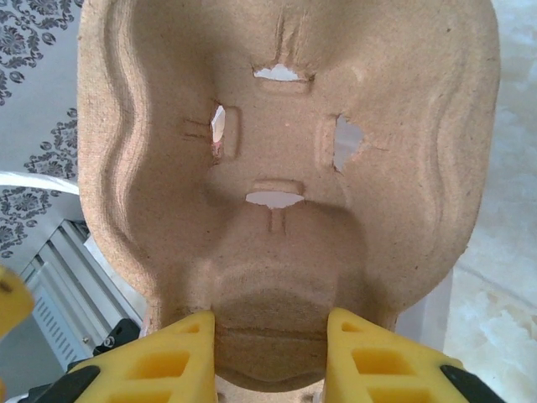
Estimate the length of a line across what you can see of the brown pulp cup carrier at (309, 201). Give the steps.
True span: about 10.1 cm
Endpoints: (81, 201), (480, 201)
Apparent span = 480 - 81 = 399 px
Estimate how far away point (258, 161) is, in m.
0.118
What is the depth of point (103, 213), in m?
0.083
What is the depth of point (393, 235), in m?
0.094
